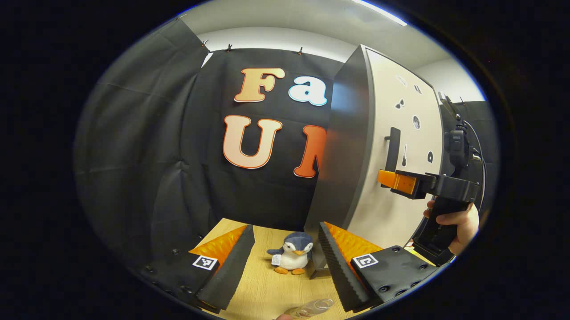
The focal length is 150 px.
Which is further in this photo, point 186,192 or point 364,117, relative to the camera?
point 186,192

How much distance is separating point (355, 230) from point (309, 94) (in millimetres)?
801

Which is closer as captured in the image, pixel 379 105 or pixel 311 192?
pixel 379 105

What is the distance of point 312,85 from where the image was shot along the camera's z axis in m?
0.76

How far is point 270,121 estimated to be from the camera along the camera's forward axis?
0.73m

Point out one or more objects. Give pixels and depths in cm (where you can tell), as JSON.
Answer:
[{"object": "tall beige cabinet door", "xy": [392, 200], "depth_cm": 28.3}, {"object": "light wooden table", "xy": [262, 289]}, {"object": "small plush penguin", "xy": [290, 257], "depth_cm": 39.3}, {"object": "clear plastic bottle", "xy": [311, 307]}]

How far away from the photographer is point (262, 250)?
0.53 metres

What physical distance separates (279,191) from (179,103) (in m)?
0.81

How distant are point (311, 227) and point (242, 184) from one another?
1.464ft

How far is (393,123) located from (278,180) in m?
0.61

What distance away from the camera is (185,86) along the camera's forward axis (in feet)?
1.82

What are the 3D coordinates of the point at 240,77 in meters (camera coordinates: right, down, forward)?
(-0.297, -0.601, 0.713)

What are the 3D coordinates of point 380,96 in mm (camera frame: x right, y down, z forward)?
(231, -186, 264)

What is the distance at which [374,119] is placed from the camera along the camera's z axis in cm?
27.2

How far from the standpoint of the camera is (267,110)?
2.408ft

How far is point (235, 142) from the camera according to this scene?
732 millimetres

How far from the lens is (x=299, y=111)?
2.451 ft

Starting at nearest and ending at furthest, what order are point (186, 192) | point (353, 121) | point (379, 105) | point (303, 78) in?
point (379, 105), point (353, 121), point (186, 192), point (303, 78)
